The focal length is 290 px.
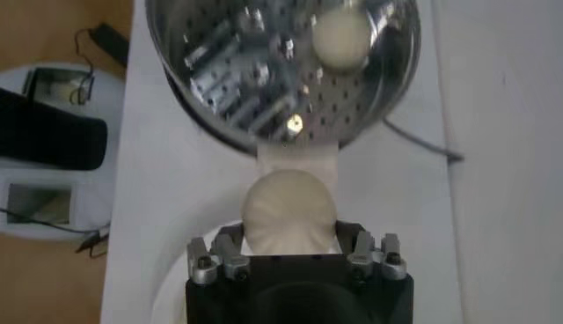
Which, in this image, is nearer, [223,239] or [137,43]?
[223,239]

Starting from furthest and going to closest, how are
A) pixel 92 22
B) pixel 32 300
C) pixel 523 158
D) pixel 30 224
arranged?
pixel 92 22, pixel 32 300, pixel 30 224, pixel 523 158

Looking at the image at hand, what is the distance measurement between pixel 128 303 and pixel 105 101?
77.2cm

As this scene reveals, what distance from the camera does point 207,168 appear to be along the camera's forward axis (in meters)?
0.484

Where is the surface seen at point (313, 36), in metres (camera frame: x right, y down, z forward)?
(0.040, -0.172, 0.380)

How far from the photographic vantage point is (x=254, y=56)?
14.49 inches

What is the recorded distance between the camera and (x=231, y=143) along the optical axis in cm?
32.6

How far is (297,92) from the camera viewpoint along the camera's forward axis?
14.58 inches

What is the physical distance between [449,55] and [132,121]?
632 millimetres

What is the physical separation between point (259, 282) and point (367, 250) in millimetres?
66

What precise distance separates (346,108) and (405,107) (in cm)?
25.1

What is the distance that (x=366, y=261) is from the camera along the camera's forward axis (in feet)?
0.508

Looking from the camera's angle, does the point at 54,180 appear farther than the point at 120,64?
No

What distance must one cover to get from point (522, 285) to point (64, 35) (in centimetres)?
165.2

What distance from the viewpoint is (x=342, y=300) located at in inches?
5.07

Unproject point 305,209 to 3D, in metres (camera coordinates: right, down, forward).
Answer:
(0.017, 0.033, 0.227)

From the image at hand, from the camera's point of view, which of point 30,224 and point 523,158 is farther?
point 30,224

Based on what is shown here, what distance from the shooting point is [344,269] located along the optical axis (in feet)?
0.507

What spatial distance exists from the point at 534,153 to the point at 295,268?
2.214 feet

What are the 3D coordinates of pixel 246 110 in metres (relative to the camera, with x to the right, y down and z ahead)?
(-0.045, -0.069, 0.354)

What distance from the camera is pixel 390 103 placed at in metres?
0.310

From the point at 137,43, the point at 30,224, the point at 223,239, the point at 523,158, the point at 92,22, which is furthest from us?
the point at 92,22

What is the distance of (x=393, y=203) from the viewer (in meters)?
0.526
